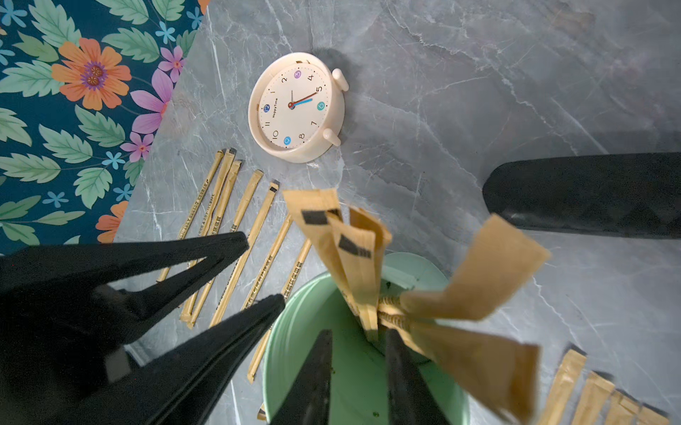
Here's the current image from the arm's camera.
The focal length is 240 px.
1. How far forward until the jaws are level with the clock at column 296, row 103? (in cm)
around 25.8 cm
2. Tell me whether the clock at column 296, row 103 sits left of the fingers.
yes
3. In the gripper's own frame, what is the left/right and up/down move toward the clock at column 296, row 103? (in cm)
7.1 cm to the left, then 6.2 cm up
